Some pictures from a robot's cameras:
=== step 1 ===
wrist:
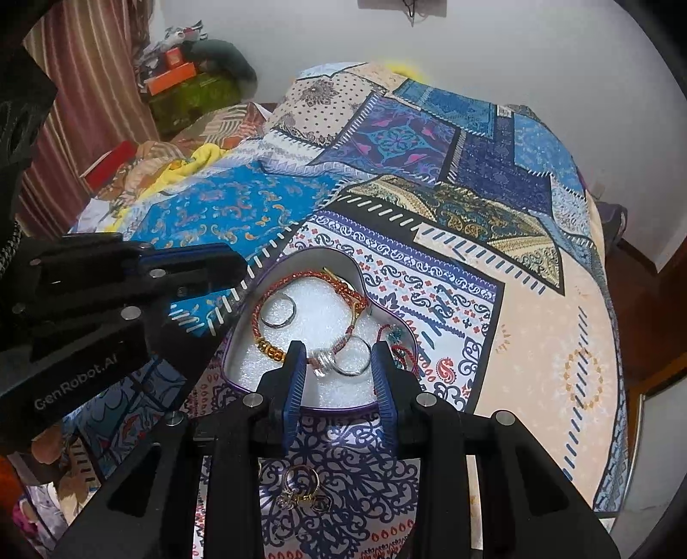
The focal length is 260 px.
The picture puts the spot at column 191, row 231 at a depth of 22.9 centimeters.
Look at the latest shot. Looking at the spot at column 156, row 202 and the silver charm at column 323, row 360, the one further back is the spot at column 156, row 202.
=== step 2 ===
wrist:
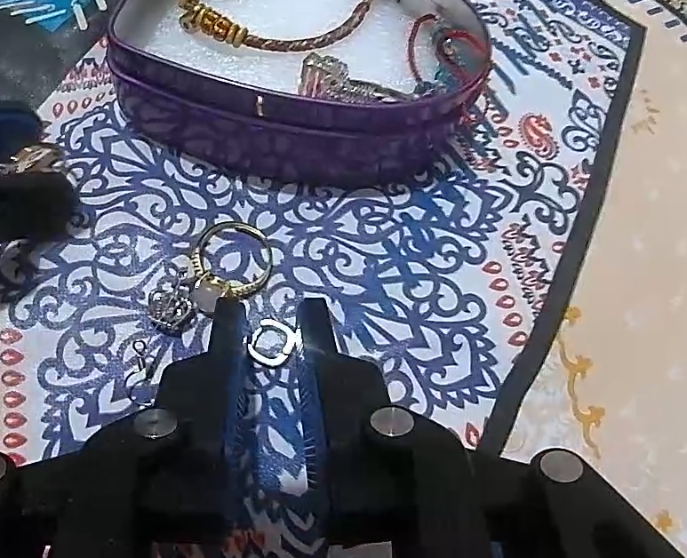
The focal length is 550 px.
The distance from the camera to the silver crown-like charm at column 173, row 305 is 12.6 centimeters.
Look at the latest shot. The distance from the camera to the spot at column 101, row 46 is 16.0 centimeters.
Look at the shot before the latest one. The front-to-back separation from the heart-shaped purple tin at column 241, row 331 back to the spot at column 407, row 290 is 5.0 centimeters.
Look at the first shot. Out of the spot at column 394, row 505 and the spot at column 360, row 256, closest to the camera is the spot at column 394, row 505.
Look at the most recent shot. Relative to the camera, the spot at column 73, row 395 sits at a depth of 11.3 centimeters.
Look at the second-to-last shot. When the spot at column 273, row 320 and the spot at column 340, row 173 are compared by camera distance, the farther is the spot at column 340, row 173.
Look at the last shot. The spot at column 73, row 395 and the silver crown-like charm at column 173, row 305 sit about 3.2 centimeters from each other.
